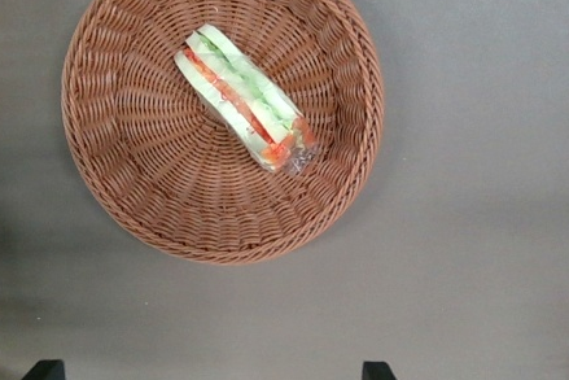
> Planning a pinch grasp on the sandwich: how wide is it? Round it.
Around 5 centimeters
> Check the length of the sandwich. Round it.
Around 16 centimeters
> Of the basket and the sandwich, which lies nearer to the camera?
The sandwich
